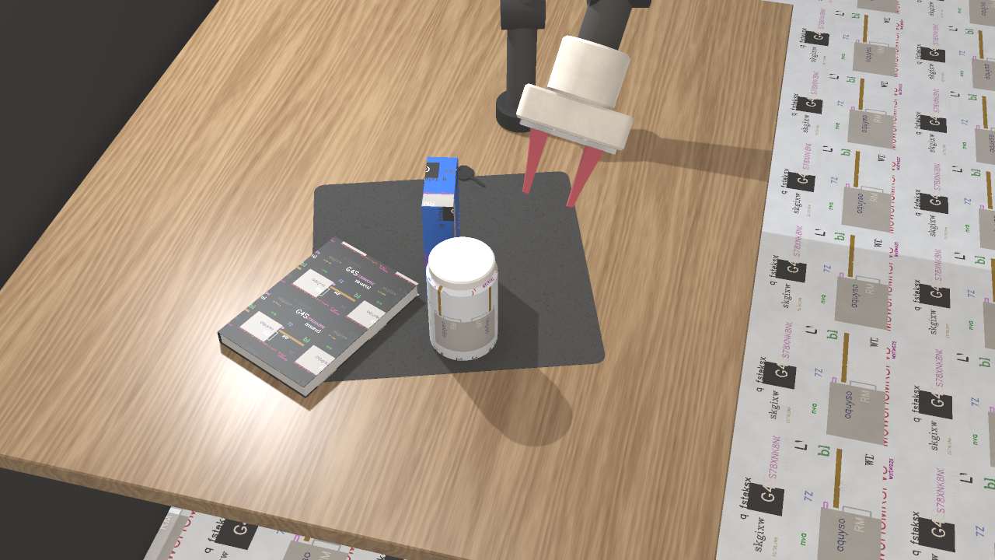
depth to the book seen at (319,316): 1.52m.
the spot at pixel (373,327) to the spot at pixel (88,172) dist: 0.57m.
nearer item, the key seen at (468,174) vs the jar seen at (462,298): The jar.
distance camera to the spot at pixel (88,172): 1.77m.
